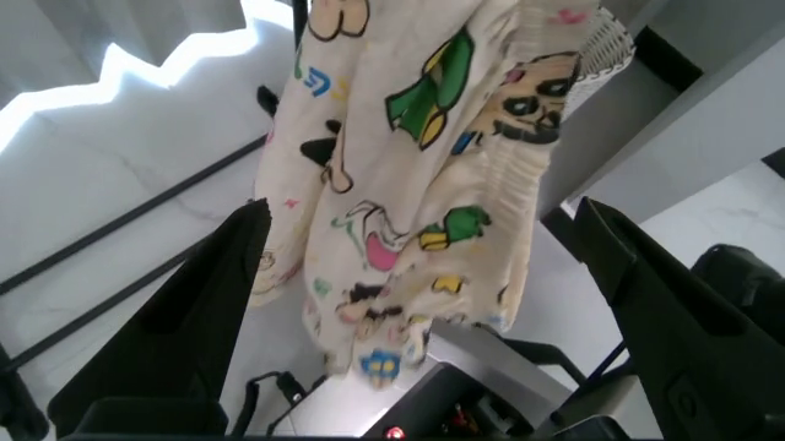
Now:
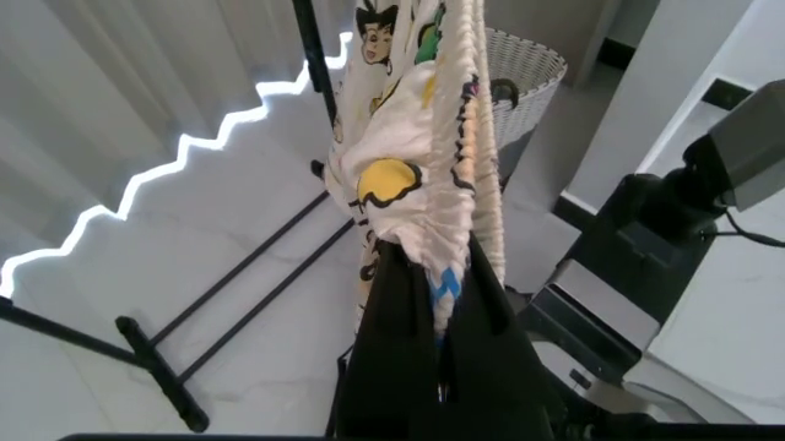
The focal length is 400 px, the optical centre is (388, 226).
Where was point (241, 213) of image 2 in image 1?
[149, 137]
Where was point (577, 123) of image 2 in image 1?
[585, 118]
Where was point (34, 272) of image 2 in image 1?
out of view
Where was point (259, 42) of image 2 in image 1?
out of view
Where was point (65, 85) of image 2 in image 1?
out of view
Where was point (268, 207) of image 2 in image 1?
[189, 137]
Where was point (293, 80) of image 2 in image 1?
out of view
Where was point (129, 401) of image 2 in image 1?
out of view
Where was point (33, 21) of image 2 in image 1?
out of view
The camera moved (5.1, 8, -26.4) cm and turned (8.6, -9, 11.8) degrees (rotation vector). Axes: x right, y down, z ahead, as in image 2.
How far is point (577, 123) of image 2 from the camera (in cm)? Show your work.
Match in image 1: (585, 118)
Lens distortion: small
With the camera's turn undone = (585, 118) rotated by (-8.6, 9, -11.8) degrees = (638, 127)
Parallax in x = 638 - 577 = 61 px
Pixels from centre = 638 - 388 = 250 px
Depth = (focal length × move right - pixels from centre × move ahead) / parallax = (400 × 5.1 - 250 × (-26.4)) / 61 = (2040 - (-6600)) / 61 = 8640 / 61 = 141.6 cm
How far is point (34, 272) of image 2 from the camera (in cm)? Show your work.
Match in image 1: out of view, so can't triangulate
Depth by eye ≈ 119.4 cm
